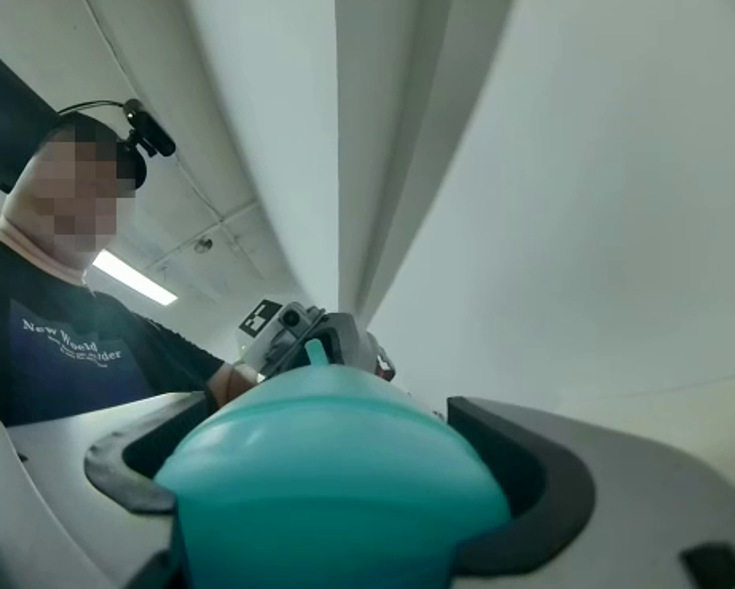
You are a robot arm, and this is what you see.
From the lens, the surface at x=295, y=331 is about 24 cm away.
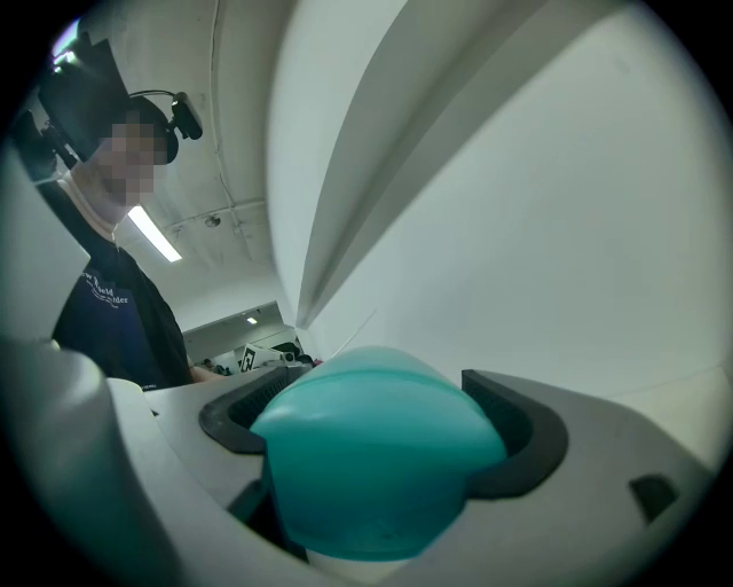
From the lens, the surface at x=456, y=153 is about 26 cm away.
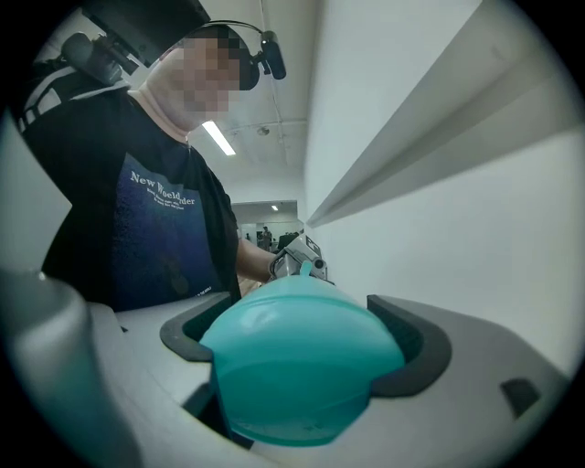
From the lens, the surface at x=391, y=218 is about 50 cm away.
